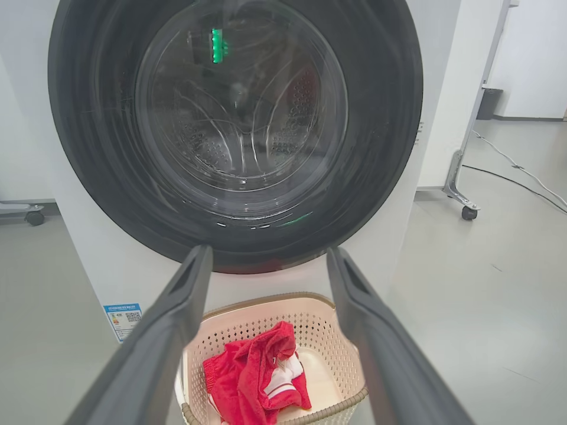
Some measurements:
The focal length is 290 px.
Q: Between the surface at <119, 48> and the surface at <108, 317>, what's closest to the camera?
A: surface at <119, 48>
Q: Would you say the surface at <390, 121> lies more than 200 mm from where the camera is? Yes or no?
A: Yes.
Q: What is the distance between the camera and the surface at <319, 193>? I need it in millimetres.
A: 476
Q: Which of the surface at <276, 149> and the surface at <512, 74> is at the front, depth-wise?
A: surface at <276, 149>
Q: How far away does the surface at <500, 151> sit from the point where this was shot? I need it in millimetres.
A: 2004
